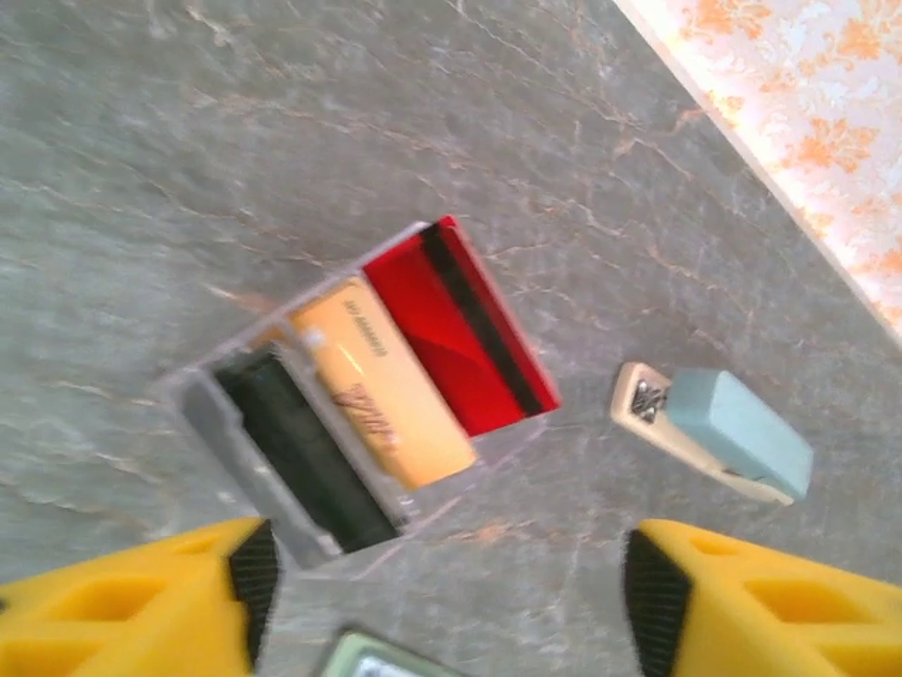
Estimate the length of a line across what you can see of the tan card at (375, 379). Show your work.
True size ≈ 8.8 cm
Edges: (321, 296), (439, 478)
Size in pixels = √((439 − 321)² + (478 − 296)²) = 217 px
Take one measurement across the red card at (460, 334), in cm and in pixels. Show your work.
True size ≈ 8.7 cm
Edges: (407, 241), (511, 422)
Size in pixels = √((511 − 407)² + (422 − 241)²) = 209 px
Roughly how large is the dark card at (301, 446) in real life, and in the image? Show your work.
True size ≈ 8.9 cm
Edges: (238, 359), (372, 544)
Size in pixels = √((372 − 238)² + (544 − 359)²) = 228 px
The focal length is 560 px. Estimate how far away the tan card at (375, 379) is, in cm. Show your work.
Depth = focal length × true size / size in pixels = 560 × 8.8 / 217 = 22.7 cm
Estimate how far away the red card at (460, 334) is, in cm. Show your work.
Depth = focal length × true size / size in pixels = 560 × 8.7 / 209 = 23.3 cm
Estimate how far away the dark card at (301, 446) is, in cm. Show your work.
Depth = focal length × true size / size in pixels = 560 × 8.9 / 228 = 21.9 cm
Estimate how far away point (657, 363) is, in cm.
36.7
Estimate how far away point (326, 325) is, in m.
0.215
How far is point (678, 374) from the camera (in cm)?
31.5
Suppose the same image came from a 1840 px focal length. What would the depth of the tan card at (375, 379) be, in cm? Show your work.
Depth = focal length × true size / size in pixels = 1840 × 8.8 / 217 = 74.6 cm
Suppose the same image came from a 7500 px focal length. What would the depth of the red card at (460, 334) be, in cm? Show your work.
Depth = focal length × true size / size in pixels = 7500 × 8.7 / 209 = 312.2 cm
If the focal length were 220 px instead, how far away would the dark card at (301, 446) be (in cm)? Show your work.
Depth = focal length × true size / size in pixels = 220 × 8.9 / 228 = 8.6 cm
